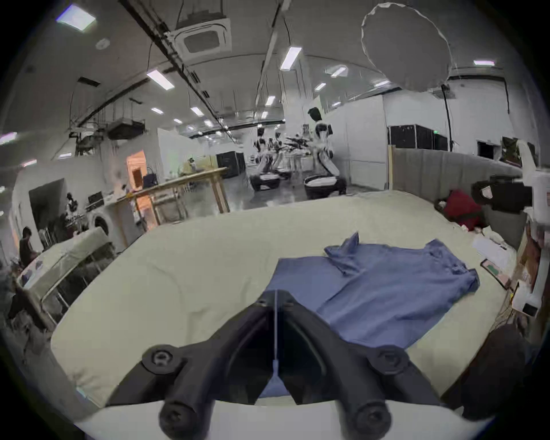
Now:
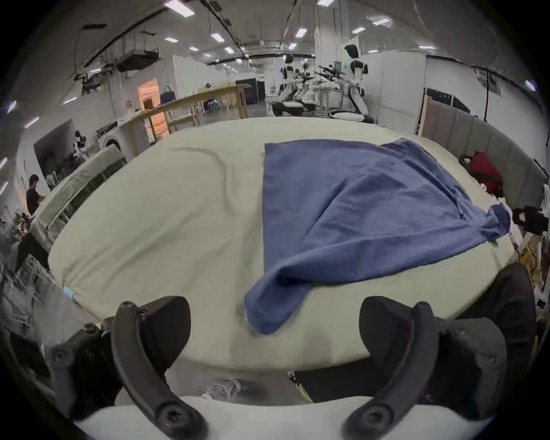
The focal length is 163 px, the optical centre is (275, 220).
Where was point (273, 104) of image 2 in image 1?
[251, 179]
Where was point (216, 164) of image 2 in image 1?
[179, 306]
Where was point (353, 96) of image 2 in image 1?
[322, 161]
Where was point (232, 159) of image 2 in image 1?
[192, 299]
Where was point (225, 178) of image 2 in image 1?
[185, 329]
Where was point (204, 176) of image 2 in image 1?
[169, 321]
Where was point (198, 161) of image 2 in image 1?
[165, 296]
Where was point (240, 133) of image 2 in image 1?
[206, 248]
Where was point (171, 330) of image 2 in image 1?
on the gripper
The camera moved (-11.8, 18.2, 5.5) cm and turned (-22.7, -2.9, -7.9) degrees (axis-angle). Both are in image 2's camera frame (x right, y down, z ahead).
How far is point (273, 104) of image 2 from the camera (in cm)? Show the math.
Same point in image 1: (251, 179)
Lens distortion: too large to triangulate
Depth ~ 303.7 cm
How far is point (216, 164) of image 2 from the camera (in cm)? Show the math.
Same point in image 1: (179, 306)
Lens distortion: too large to triangulate
Depth ~ 37.5 cm
